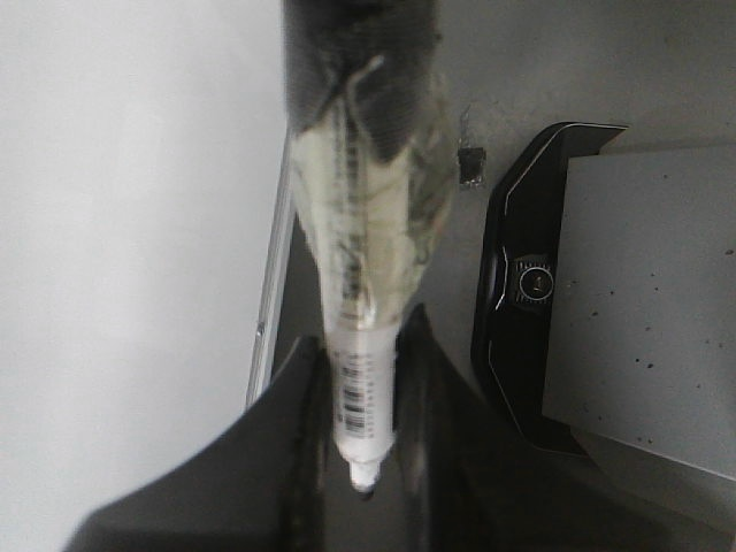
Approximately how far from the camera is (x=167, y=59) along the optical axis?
0.981ft

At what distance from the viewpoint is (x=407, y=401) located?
107 mm

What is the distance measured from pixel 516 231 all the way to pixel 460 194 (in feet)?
0.511

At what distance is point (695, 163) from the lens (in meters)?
0.562

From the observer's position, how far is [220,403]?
13.82 inches

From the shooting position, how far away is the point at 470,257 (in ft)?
3.319

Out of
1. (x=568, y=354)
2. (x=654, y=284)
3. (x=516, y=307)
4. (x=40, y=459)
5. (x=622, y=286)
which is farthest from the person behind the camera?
(x=516, y=307)

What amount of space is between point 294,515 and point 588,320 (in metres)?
0.712

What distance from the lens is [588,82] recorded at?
1.006 metres

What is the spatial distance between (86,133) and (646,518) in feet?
0.915

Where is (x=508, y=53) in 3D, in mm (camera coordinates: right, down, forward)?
(251, -353, 1017)

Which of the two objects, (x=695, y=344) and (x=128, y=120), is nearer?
(x=128, y=120)

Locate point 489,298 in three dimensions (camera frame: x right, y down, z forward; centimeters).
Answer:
(20.1, 8.0, 94.3)

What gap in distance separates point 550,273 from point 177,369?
0.618 meters

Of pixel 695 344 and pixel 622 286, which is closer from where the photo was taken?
pixel 695 344

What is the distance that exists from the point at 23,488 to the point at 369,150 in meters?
0.272

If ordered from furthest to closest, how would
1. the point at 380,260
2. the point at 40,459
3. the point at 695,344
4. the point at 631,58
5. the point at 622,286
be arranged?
1. the point at 631,58
2. the point at 622,286
3. the point at 695,344
4. the point at 40,459
5. the point at 380,260

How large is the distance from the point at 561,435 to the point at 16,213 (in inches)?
31.52

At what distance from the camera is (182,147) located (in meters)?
0.312

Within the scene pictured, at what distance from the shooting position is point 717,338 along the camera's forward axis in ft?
1.669

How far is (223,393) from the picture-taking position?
0.353m

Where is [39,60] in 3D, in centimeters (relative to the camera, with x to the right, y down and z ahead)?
(-14.5, -8.4, 25.0)
